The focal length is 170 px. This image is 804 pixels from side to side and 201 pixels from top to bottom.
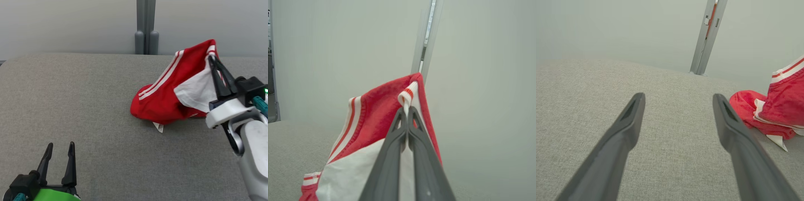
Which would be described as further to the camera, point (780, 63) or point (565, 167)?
point (780, 63)

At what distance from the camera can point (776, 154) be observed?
0.27 meters

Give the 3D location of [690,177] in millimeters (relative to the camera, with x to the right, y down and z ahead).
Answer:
(26, 96, 216)

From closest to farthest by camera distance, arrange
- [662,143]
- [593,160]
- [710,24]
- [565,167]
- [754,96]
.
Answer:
[593,160]
[565,167]
[662,143]
[754,96]
[710,24]

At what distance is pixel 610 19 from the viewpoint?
694 mm

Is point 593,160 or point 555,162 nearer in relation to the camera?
point 593,160

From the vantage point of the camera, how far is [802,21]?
686 mm

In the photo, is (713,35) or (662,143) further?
(713,35)

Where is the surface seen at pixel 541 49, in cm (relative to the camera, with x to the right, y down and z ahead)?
(-58.7, -23.4, 76.3)

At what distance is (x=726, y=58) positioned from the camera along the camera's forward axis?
78.4 cm

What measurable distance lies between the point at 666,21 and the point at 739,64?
0.40m

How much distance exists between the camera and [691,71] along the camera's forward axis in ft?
2.69

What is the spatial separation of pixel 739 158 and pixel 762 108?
0.796 ft

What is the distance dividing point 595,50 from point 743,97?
681mm

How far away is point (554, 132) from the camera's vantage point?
23.6 centimetres

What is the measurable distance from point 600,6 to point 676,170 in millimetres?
708

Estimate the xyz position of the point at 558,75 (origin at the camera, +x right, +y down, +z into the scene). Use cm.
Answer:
(-23.4, -5.3, 35.6)

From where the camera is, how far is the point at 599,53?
77.2cm

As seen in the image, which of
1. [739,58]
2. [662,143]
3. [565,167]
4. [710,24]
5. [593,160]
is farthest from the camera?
[739,58]

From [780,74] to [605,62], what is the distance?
1.303 feet

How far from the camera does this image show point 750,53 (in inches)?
30.26

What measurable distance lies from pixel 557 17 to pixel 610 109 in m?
0.66

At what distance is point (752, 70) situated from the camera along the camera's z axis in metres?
0.82
